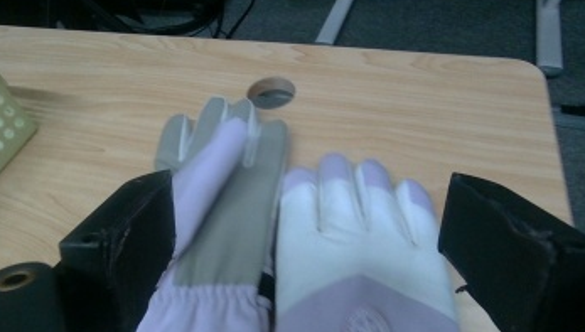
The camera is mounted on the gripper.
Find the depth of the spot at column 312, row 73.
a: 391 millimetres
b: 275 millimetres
a

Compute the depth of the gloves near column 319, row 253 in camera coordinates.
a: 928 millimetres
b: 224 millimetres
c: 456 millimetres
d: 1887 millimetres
b

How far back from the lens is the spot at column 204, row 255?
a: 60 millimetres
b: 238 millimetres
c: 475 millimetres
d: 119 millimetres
b

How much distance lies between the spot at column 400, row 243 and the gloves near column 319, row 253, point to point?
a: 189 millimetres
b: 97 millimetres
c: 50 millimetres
c

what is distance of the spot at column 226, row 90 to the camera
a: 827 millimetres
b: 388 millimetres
b

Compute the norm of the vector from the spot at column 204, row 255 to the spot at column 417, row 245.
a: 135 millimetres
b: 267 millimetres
a

